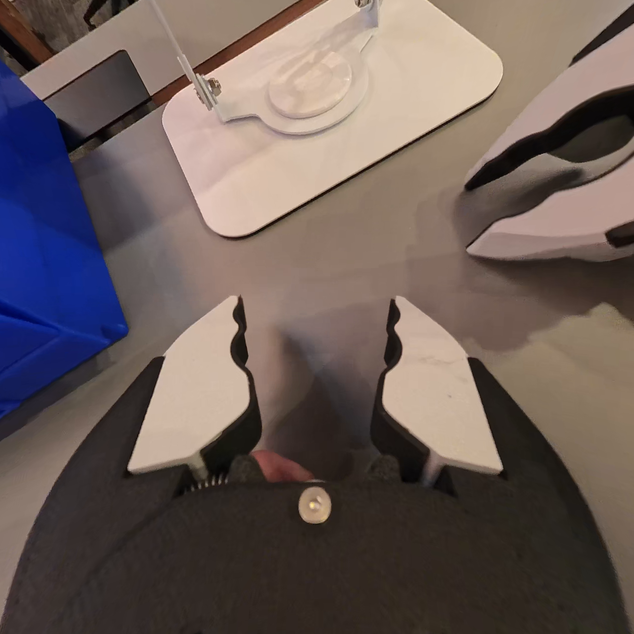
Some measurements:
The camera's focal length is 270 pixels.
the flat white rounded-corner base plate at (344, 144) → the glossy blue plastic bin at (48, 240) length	19 cm
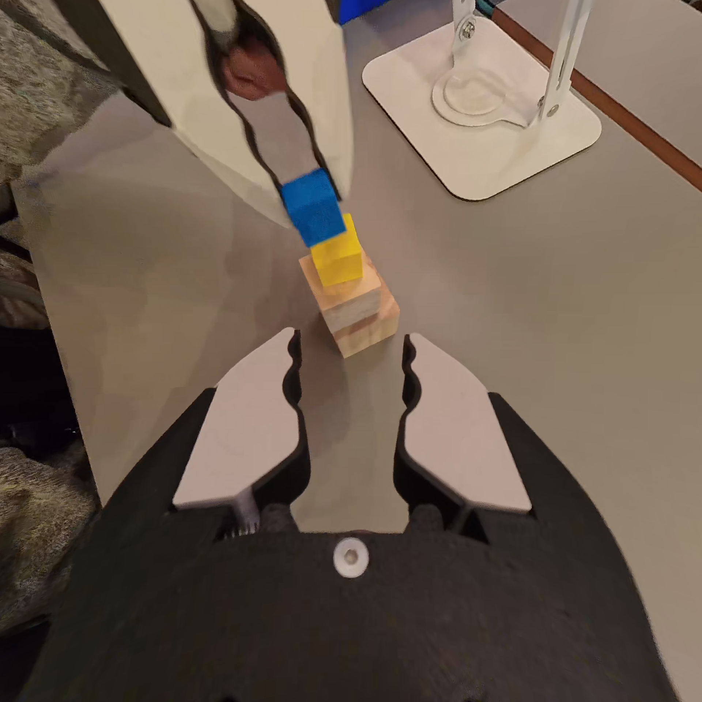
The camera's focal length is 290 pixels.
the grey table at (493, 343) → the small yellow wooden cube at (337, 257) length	16 cm
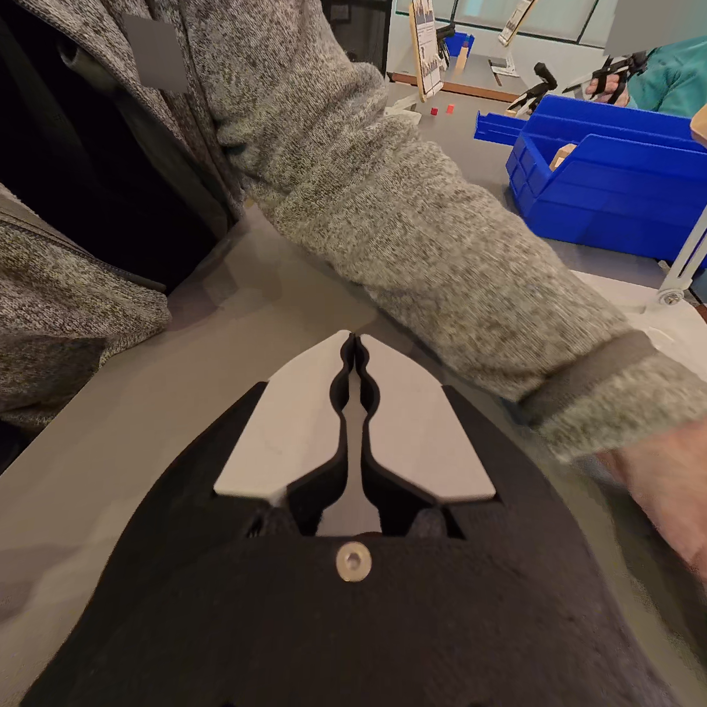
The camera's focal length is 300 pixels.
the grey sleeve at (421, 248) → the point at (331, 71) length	14 cm
